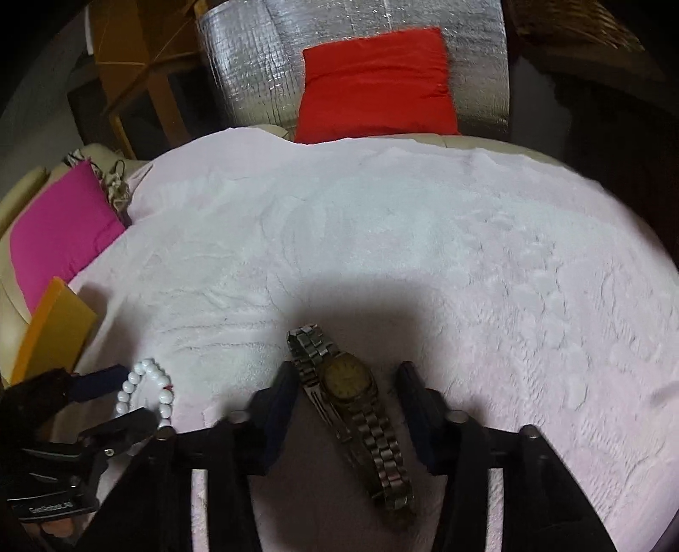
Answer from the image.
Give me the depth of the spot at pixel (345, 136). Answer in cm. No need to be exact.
In camera coordinates, the spot at pixel (345, 136) has a depth of 51 cm.
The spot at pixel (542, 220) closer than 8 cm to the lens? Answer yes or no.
no
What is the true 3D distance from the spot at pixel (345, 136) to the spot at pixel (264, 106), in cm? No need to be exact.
The spot at pixel (345, 136) and the spot at pixel (264, 106) sit about 49 cm from each other.
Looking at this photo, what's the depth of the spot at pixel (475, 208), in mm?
Relative to the camera, the spot at pixel (475, 208) sits at a depth of 194 mm.
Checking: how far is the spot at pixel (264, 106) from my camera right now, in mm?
The camera is separated from the spot at pixel (264, 106) by 724 mm.
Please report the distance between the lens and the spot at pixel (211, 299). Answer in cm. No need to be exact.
From where the picture was taken, the spot at pixel (211, 299) is about 18 cm away.
